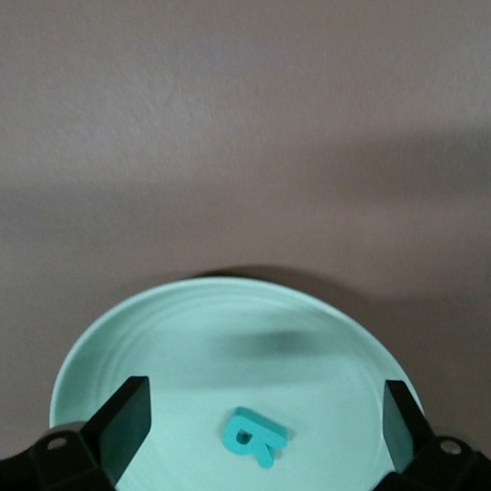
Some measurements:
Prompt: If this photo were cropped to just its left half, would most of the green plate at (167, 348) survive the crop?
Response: yes

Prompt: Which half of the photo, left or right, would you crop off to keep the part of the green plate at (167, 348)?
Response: right

